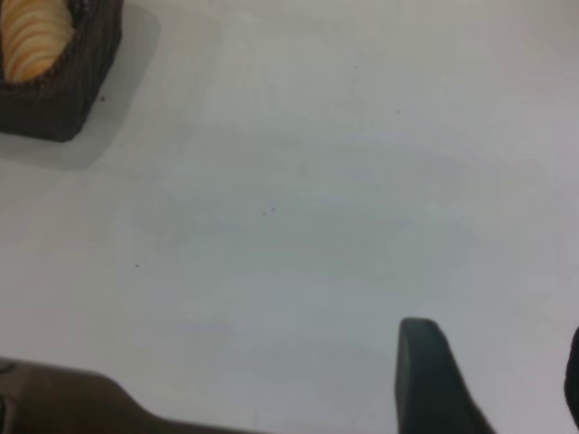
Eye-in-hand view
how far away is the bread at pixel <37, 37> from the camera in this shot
Approx. 48.6cm.

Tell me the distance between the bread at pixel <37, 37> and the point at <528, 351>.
Approx. 48.3cm.

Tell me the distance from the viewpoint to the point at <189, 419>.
Approx. 39.5cm.

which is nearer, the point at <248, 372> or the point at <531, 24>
The point at <248, 372>.

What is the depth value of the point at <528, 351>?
Approx. 42.2cm.

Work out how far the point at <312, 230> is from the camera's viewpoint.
Approx. 46.4cm.

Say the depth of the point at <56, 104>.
Approx. 42.8cm.

